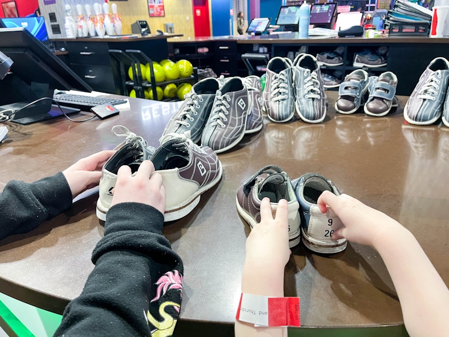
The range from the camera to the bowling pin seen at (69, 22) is 4465 millimeters.
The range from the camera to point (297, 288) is 1571 millimeters.
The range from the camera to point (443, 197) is 1765 millimeters.
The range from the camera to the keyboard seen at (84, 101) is 2500 millimeters.
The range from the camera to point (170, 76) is 4404 millimeters.
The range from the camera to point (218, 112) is 2042 millimeters.
